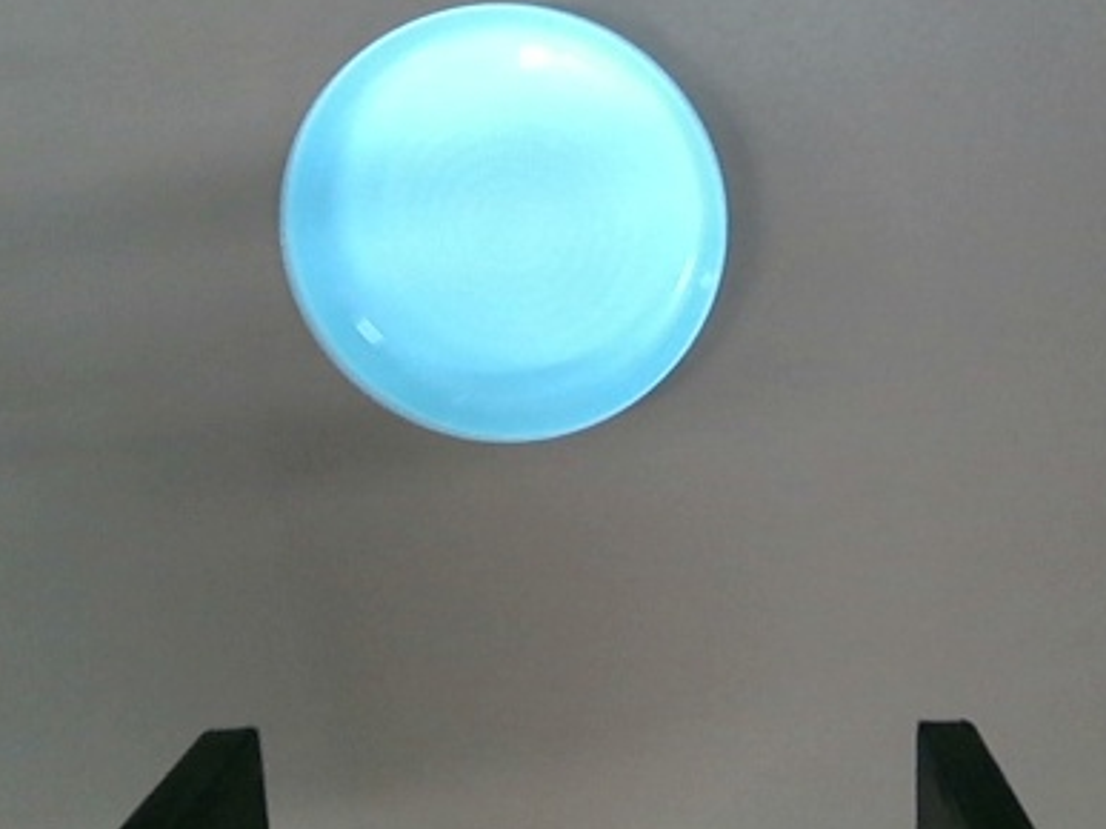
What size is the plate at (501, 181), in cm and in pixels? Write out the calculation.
Actual size: about 18.7 cm
Edges: (281, 222), (724, 222)
Size in the image = 724 - 281 = 443 px
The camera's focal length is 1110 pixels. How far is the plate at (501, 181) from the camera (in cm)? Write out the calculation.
Depth = focal length * actual size / size in the image = 1110 * 18.7 / 443 = 46.9 cm
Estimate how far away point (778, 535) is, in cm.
52.5
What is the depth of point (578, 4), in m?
0.459
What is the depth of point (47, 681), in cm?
53.0
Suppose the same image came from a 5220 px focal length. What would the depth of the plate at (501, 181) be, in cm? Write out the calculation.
Depth = focal length * actual size / size in the image = 5220 * 18.7 / 443 = 220.3 cm
